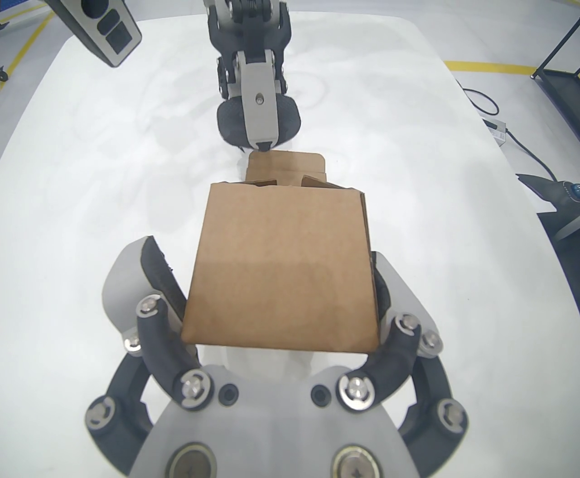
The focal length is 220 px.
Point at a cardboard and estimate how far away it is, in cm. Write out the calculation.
Position in the image: (282, 271)
Edges: (198, 245), (370, 255)
Apparent size = √((370 - 198)² + (255 - 245)²) = 172 px
Real size ≈ 8.0 cm
Distance = focal length · real size / apparent size = 220 · 8.0 / 172 = 10.2 cm
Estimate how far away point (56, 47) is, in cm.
136.7
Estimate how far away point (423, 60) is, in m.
0.303
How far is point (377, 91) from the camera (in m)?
0.270
